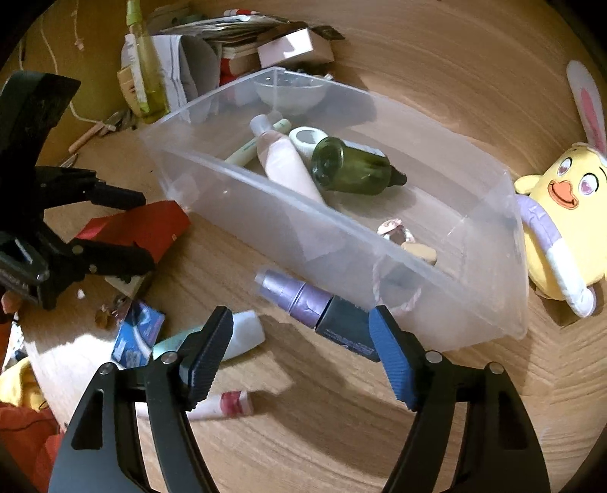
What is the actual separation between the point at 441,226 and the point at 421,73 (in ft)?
0.647

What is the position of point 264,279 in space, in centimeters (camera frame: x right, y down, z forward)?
(-2.1, 1.7, 13.7)

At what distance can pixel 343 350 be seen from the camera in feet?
0.447

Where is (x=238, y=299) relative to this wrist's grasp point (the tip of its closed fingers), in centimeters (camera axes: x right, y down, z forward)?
(-4.2, -0.4, 2.0)

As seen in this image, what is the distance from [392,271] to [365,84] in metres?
0.288

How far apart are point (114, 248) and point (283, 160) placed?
0.472ft

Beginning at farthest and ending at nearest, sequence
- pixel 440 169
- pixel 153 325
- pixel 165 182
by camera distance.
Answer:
pixel 440 169
pixel 165 182
pixel 153 325

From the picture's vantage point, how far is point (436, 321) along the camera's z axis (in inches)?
4.20

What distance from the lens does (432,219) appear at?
0.198 m

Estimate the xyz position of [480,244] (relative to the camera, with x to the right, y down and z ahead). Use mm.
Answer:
(154, -6, 155)

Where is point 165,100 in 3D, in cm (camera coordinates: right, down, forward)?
(-20.4, -23.1, 25.9)

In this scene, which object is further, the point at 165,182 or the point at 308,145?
the point at 308,145

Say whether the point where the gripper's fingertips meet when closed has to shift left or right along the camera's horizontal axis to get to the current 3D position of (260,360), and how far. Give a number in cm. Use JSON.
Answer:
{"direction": "left", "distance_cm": 2.5}

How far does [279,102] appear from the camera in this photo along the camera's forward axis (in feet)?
0.736

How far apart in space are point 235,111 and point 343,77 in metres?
0.182

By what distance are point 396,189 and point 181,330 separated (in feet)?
0.732

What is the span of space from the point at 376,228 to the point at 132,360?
0.680 feet

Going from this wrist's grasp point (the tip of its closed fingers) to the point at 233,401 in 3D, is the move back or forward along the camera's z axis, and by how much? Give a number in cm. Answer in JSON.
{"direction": "back", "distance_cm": 2.5}

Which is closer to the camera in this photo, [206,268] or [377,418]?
[377,418]

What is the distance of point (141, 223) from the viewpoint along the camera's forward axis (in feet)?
0.465

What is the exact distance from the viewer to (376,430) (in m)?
0.108

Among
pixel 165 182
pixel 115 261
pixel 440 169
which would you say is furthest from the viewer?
pixel 440 169

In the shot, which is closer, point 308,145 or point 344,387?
point 344,387

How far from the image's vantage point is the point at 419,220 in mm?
196

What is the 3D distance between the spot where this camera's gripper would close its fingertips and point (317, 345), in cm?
2.6

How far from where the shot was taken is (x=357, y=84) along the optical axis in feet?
0.842

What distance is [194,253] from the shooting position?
0.165 meters
